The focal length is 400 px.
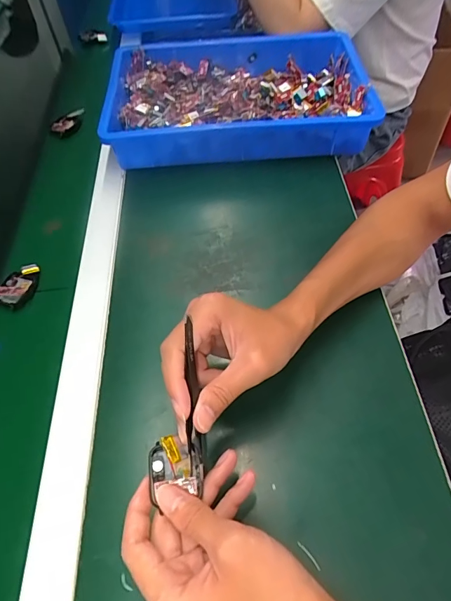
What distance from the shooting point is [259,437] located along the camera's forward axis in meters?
0.355

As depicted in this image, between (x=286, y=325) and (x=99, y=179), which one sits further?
(x=99, y=179)

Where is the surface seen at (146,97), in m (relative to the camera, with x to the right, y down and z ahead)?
(-0.121, -0.310, 0.611)

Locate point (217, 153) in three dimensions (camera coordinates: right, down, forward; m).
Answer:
(-0.011, -0.201, 0.545)

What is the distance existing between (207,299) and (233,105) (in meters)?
0.390

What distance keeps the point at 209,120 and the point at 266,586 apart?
518 millimetres

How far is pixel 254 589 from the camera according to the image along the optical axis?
0.224 metres

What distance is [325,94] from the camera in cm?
61.0

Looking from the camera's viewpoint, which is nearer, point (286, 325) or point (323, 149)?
point (286, 325)

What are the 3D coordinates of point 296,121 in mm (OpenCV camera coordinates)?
(91, -229, 511)

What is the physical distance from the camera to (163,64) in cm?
64.2

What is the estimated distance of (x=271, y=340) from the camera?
0.309 metres

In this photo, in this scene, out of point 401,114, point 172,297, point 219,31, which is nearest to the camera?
point 172,297

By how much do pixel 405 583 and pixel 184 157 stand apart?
1.670 ft

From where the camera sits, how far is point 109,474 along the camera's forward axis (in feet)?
1.118

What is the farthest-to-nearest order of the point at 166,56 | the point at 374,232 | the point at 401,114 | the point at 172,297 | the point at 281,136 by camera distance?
1. the point at 401,114
2. the point at 166,56
3. the point at 281,136
4. the point at 172,297
5. the point at 374,232

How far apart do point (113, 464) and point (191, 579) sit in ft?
0.444

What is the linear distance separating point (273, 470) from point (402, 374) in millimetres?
151

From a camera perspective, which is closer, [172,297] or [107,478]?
[107,478]

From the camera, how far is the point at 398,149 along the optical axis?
1.042m

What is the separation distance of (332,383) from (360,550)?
0.439 feet

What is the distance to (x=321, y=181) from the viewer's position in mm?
531

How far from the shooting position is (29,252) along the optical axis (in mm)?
473
